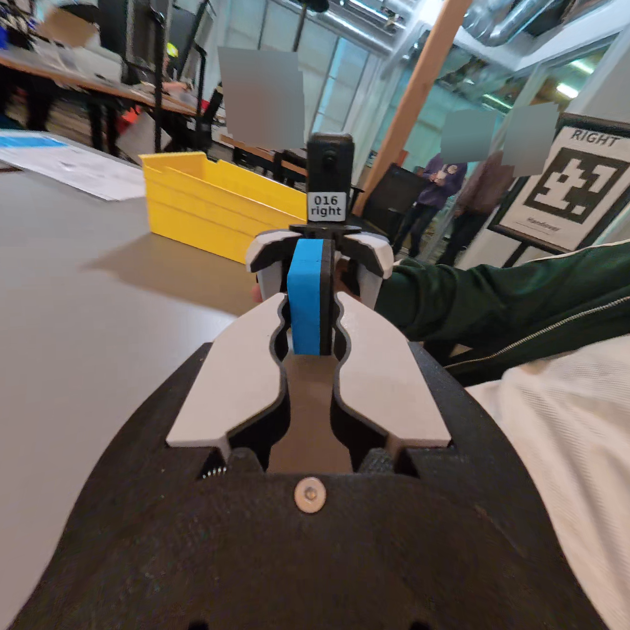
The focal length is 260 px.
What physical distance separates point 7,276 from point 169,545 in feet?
1.09

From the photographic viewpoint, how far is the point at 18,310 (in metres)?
0.22

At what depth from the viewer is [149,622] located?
0.121ft

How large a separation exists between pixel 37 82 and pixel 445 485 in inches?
108.31

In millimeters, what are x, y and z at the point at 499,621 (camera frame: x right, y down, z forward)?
(26, 43, 37)

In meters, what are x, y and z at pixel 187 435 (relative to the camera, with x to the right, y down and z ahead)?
(-0.031, 0.029, 0.064)

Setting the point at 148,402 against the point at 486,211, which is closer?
the point at 148,402

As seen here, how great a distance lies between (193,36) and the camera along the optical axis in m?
1.12

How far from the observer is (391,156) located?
100.14 inches

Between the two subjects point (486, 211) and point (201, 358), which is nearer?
point (201, 358)

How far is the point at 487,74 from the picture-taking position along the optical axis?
3956mm

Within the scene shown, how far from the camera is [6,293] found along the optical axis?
226 mm

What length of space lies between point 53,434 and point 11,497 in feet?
0.11

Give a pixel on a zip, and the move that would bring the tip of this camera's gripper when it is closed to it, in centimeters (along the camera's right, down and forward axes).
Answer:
(549, 329), offset (28.3, 2.7, 17.4)

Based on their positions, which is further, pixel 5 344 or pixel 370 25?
pixel 370 25

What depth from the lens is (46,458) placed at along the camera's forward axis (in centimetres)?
14.9

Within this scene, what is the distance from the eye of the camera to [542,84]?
283.2 centimetres

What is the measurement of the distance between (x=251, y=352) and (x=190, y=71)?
1762mm
